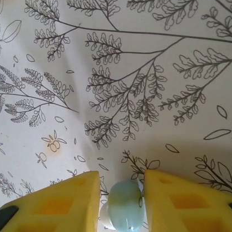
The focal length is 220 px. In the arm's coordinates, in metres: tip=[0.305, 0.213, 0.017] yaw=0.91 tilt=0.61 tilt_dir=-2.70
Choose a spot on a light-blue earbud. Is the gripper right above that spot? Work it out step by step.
Light-blue earbud: pixel (125, 209)
Where the gripper would land: (125, 178)
Error right in the image ≈ 0.002 m
Error up in the image ≈ -0.011 m
Image right, in the arm's axes = (cos(yaw), sin(yaw)) = (cos(0.91), sin(0.91)) = (0.614, 0.790)
Image up, in the arm's axes = (-sin(yaw), cos(yaw)) = (-0.790, 0.614)
Move = error right × image right + error up × image up = 0.002 × (0.614, 0.790) + (-0.011) × (-0.790, 0.614) = (0.010, -0.005) m
Target = tip + move = (0.305, 0.213) + (0.010, -0.005) = (0.315, 0.208) m
Distance to move = √(0.010² + (-0.005)²) = 0.011 m
Lined up (within 0.02 m)? 0.011 < 0.02, so yes
